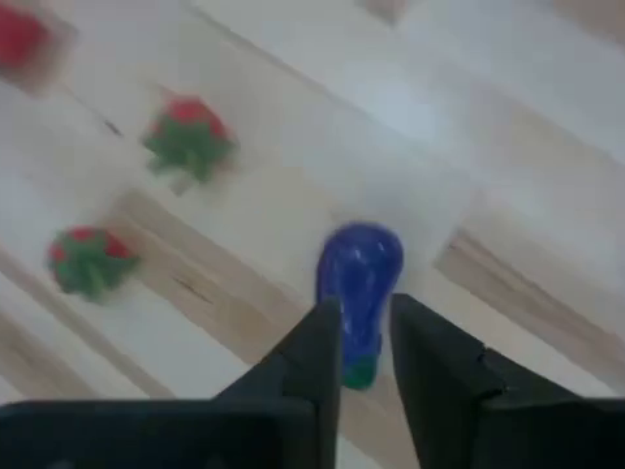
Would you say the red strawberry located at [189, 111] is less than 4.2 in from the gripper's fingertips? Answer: no
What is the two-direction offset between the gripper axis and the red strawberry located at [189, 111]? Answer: left by 2.9 in, up by 1.6 in
